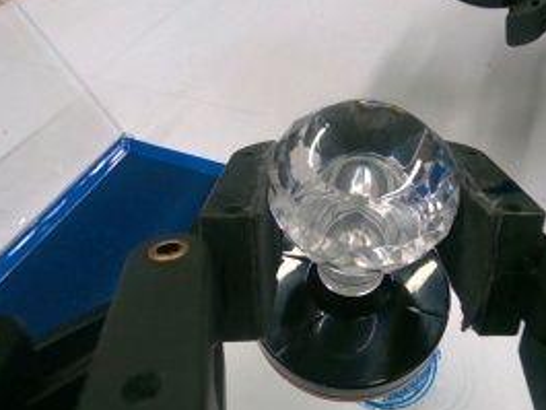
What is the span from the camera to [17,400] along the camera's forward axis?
0.059 m

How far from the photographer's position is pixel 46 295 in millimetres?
197

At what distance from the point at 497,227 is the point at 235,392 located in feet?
0.448

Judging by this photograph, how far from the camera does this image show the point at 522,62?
0.298 m

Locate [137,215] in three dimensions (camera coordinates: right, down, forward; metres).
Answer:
(-0.063, 0.005, 0.222)

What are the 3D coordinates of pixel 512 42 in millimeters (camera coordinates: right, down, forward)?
(106, -73, 187)

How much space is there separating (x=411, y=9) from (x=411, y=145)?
34.1 cm

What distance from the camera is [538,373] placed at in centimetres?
6.3

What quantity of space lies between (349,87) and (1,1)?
0.190 m

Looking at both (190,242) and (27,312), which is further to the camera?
(27,312)

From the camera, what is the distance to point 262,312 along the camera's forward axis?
0.081m

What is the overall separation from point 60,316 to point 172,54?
0.221m

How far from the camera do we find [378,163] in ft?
0.230

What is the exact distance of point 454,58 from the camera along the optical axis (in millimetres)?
309

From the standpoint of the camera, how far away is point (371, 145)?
7.2 cm

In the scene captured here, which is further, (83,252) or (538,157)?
(538,157)

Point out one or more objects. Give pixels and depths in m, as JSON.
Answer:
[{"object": "stamp", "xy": [363, 194], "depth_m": 0.067}]

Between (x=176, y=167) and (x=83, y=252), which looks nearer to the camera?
(x=83, y=252)
